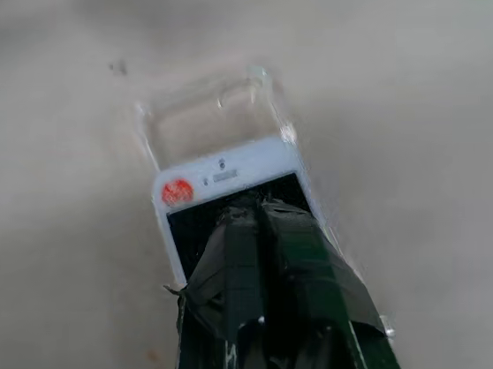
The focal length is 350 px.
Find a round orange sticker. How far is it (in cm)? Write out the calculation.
Position in the image: (178, 191)
Opposite edges: (162, 196), (191, 187)
Span in pixels = sqrt((191 - 162)^2 + (196 - 187)^2) = 30 px
Actual span: about 1.1 cm
Depth = focal length * actual span / span in pixels = 350 * 1.1 / 30 = 12.8 cm
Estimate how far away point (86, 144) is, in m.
0.141
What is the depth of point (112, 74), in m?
0.147
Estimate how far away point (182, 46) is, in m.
0.149
